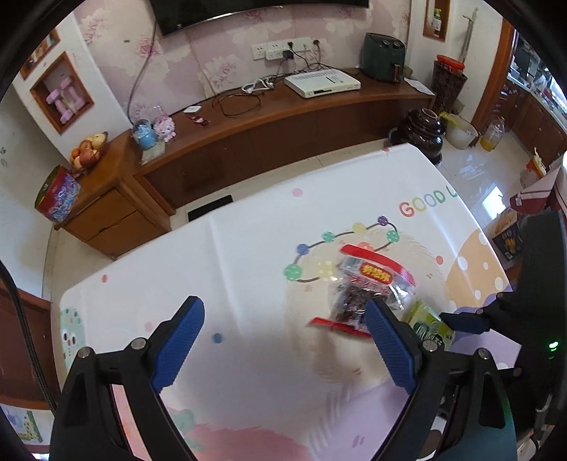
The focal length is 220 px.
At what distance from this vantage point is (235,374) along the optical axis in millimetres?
174

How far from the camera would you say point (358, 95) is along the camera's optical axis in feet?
2.774

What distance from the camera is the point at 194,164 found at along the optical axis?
902 mm

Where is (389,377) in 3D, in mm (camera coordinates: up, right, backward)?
(-127, 101, -156)

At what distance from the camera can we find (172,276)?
22.3 centimetres

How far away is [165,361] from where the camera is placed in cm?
6.6

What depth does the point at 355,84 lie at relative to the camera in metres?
0.835

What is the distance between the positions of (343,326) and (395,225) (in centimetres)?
12.7

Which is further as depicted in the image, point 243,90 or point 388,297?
point 243,90

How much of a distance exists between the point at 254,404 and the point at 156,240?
0.726 feet

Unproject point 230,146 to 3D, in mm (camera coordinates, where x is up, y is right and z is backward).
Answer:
(420, -234, -898)

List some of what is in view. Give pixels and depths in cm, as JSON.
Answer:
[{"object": "pack", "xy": [431, 328], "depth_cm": 15.3}, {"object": "bag", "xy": [369, 287], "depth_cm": 17.9}]

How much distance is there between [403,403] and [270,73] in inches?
54.16

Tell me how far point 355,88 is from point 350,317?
1113 mm

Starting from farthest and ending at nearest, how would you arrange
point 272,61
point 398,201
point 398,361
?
1. point 272,61
2. point 398,201
3. point 398,361

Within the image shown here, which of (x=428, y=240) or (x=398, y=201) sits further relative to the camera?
(x=398, y=201)

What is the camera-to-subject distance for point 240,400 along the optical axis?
0.163m

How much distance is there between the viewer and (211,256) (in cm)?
22.9
